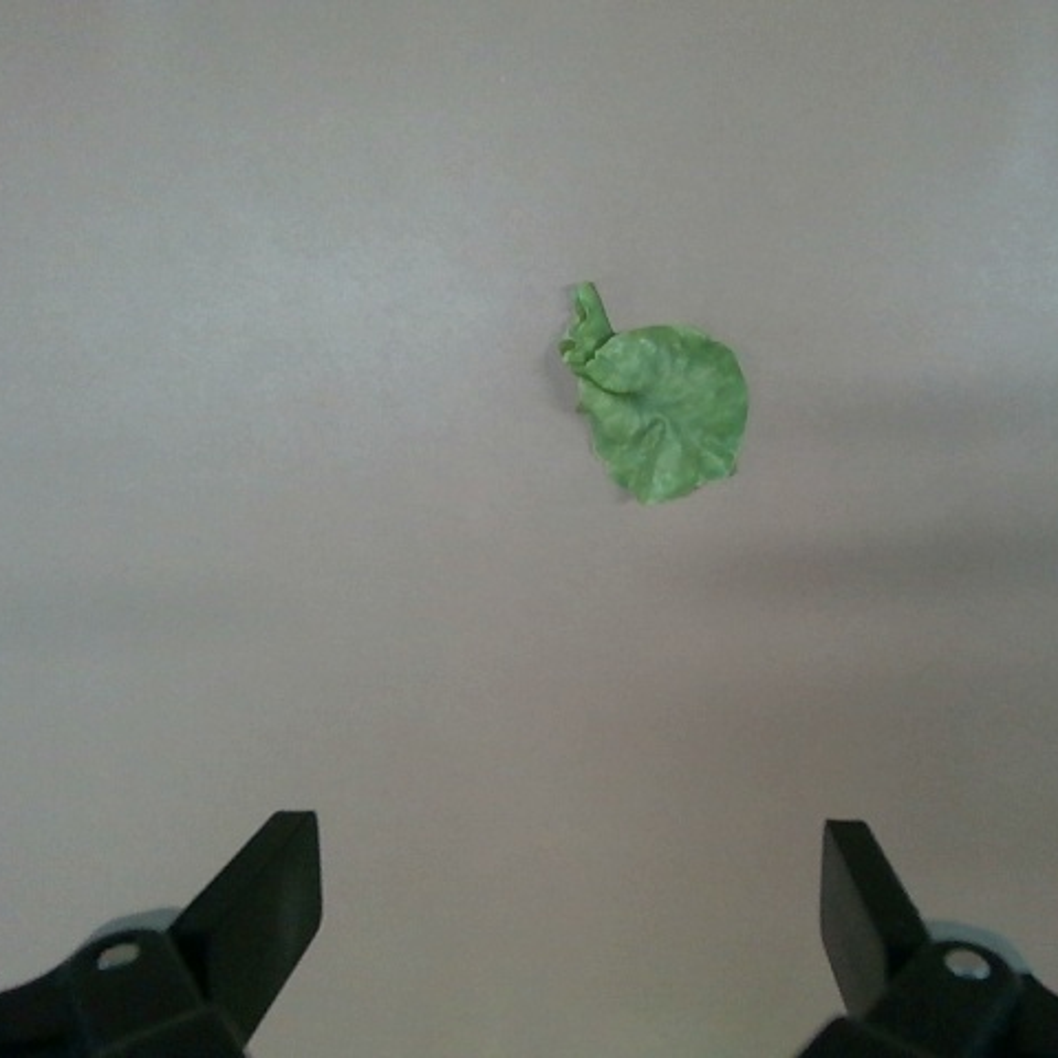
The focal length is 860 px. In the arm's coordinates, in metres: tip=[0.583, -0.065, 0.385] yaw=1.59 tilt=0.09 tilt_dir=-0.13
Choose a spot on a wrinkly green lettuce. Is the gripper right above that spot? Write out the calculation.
Wrinkly green lettuce: at (660, 386)
Going straight down, the gripper lands at: (619, 527)
Offset right in the picture ≈ 0.027 m
Offset up in the picture ≈ 0.089 m
Picture right, in the arm's axes = (cos(yaw), sin(yaw)) = (cos(1.59), sin(1.59)) = (-0.019, 1.000)
Picture up, in the arm's axes = (-sin(yaw), cos(yaw)) = (-1.000, -0.019)
Move = offset right · picture right + offset up · picture up = 0.027 · (-0.019, 1.000) + 0.089 · (-1.000, -0.019) = (-0.090, 0.025) m
New position = tip + move = (0.583, -0.065) + (-0.090, 0.025) = (0.493, -0.040) m
Length of the move = √((-0.090)² + 0.025²) = 0.093 m
Lined up (within 0.02 m)? 0.093 ≥ 0.02, so no
